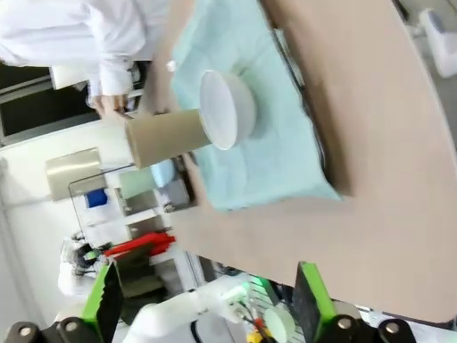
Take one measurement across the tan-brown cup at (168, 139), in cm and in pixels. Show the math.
Actual size: about 7.4 cm
Edge pixels: (159, 115), (174, 156)
Size in pixels = sqrt((174 - 159)^2 + (156 - 115)^2) = 44 px
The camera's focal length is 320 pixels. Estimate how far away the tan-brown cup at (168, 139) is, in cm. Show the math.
Depth = focal length * actual size / size in pixels = 320 * 7.4 / 44 = 53.8 cm
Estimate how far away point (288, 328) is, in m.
0.808
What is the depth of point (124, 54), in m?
0.854
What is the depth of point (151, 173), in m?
1.065
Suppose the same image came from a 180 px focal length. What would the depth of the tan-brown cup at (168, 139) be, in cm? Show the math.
Depth = focal length * actual size / size in pixels = 180 * 7.4 / 44 = 30.3 cm
